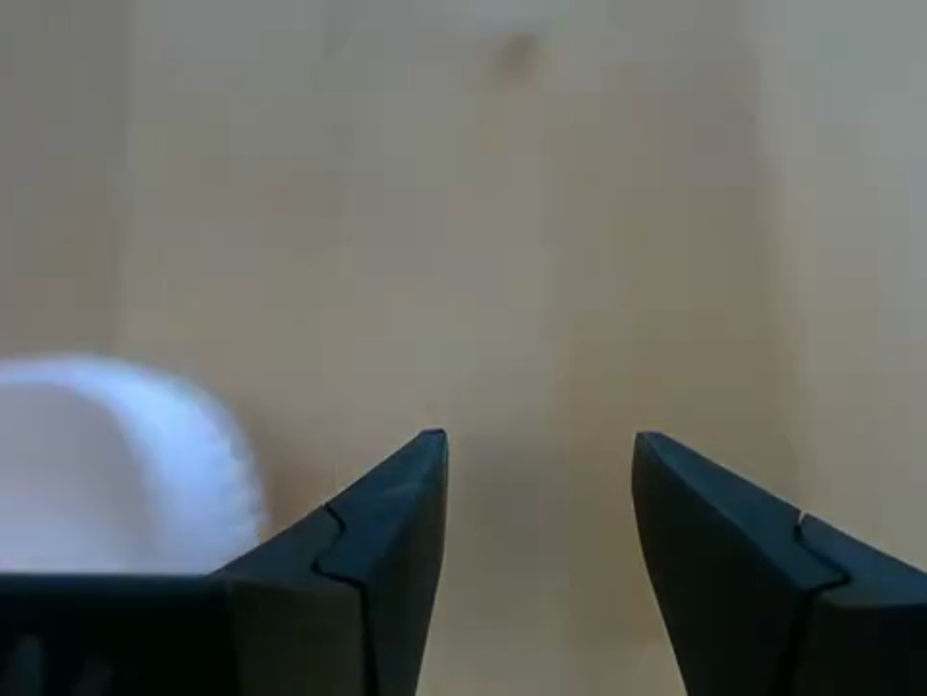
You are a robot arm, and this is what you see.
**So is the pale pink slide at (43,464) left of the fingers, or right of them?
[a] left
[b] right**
a

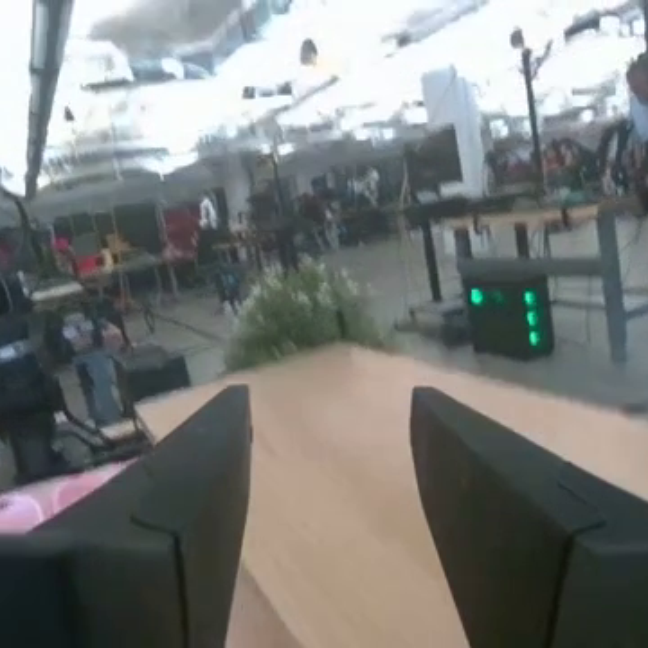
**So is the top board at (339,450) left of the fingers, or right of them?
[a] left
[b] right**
b

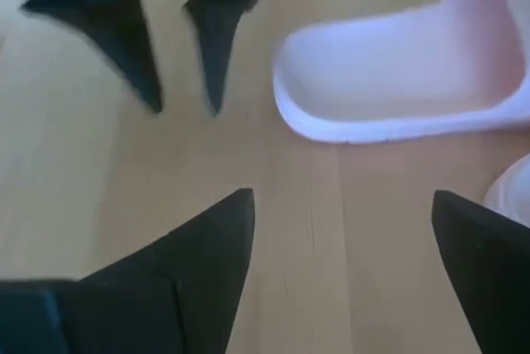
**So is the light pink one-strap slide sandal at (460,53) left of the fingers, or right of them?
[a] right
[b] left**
a

